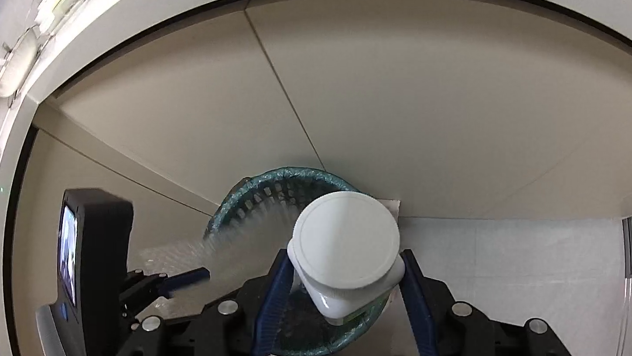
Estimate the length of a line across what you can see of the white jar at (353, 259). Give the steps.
True span ≈ 4.3 cm
Endpoints: (317, 198), (377, 298)
Apparent span = √((377 - 317)² + (298 - 198)²) = 117 px
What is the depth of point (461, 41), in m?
0.160
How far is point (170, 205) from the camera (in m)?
0.566
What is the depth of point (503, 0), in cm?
11.6
